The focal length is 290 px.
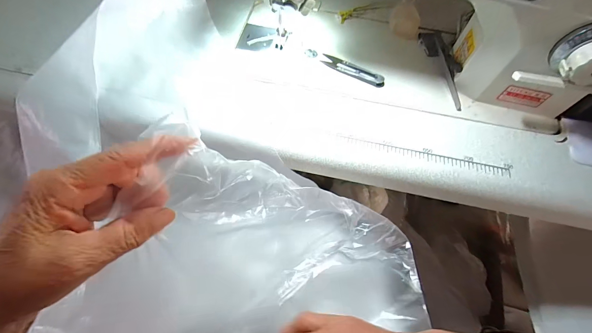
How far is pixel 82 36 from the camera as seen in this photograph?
1.215 feet

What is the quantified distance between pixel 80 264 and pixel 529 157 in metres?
0.46

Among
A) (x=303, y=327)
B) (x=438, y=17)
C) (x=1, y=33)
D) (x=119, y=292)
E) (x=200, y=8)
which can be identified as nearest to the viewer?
(x=303, y=327)

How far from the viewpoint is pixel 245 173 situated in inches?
8.71

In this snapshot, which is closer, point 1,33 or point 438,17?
point 438,17

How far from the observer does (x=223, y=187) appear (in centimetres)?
20.7

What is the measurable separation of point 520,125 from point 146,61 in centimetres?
51.8

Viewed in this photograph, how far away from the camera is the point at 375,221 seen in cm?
31.4

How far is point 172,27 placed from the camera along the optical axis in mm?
431

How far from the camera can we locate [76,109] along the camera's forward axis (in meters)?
0.37

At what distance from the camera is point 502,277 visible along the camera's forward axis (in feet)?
2.85

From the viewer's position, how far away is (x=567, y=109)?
371 mm

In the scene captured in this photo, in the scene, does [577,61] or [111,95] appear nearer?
[577,61]

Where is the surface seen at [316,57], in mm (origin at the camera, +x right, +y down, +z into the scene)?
(31, -164, 432)

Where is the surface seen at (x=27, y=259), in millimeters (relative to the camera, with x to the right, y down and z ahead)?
(-134, 46, 144)

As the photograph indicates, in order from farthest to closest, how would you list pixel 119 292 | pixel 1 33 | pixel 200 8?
pixel 1 33 > pixel 200 8 > pixel 119 292

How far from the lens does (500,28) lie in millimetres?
316

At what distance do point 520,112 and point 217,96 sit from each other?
0.41 m

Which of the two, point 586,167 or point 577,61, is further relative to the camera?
point 586,167

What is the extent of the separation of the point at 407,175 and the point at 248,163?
0.721 feet

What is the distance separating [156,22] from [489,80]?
18.42 inches

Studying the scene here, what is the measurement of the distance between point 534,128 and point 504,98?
5.7cm

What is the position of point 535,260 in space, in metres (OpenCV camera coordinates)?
(0.425, 0.166, 0.511)
